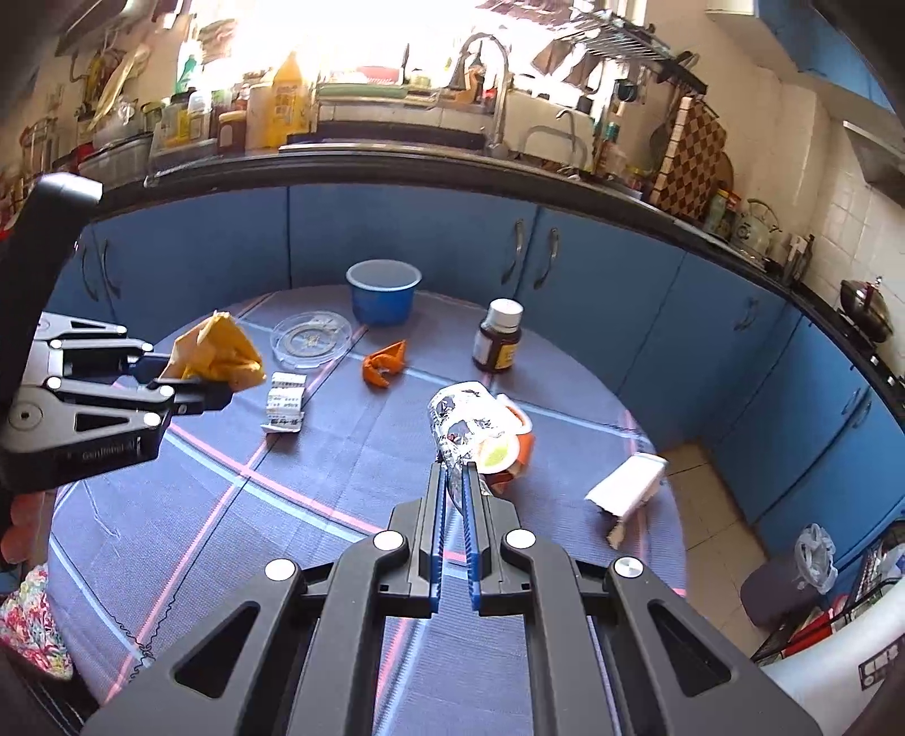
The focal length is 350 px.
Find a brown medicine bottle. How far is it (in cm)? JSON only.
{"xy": [500, 343], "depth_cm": 33.5}
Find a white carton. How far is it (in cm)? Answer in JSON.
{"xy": [627, 487], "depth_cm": 23.3}
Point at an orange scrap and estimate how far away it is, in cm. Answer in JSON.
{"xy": [385, 366], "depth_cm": 32.5}
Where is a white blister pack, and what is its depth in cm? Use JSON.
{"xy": [286, 402], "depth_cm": 26.1}
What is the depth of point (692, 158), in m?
0.751
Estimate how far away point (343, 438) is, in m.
0.266
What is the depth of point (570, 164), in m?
0.828
